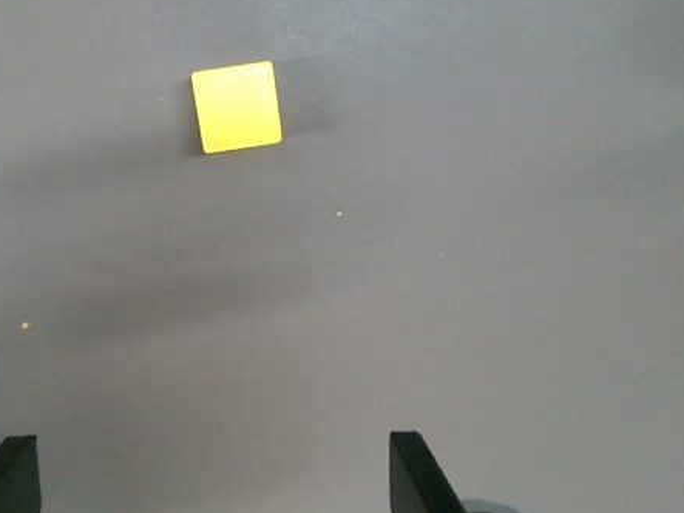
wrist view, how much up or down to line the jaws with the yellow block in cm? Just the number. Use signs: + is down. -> -10.5
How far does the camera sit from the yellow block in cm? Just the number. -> 36.6
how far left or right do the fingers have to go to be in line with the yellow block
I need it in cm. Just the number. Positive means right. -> 0.3
